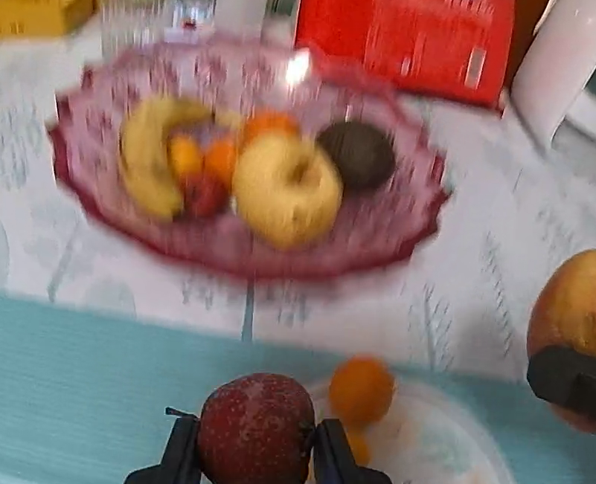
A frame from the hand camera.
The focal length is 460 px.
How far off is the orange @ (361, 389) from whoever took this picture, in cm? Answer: about 23.2 centimetres
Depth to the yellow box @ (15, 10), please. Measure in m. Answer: about 0.426 metres
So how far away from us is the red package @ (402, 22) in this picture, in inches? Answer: about 17.9 inches
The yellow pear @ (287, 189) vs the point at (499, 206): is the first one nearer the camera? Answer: yep
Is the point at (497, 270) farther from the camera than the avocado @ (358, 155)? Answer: yep
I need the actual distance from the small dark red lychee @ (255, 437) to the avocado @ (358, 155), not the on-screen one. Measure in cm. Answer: about 24.0 centimetres
